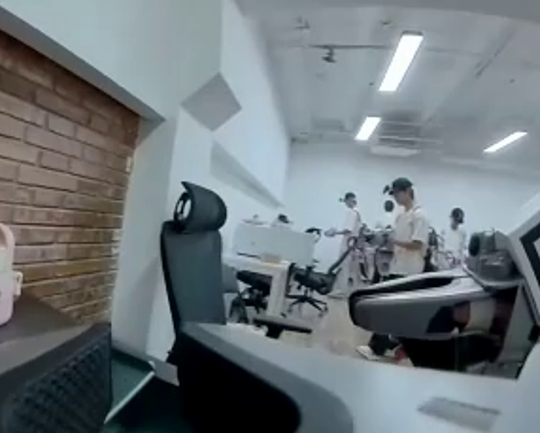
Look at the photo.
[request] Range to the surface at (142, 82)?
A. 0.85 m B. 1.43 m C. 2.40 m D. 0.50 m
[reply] A
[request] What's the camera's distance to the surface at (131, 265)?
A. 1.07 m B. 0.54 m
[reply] A
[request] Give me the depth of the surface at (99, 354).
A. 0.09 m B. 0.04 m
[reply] A
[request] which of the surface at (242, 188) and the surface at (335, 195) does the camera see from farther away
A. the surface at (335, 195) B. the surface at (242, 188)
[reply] A
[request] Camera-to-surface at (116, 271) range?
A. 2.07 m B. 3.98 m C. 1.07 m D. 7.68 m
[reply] C
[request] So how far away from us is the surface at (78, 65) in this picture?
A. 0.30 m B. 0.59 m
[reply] B
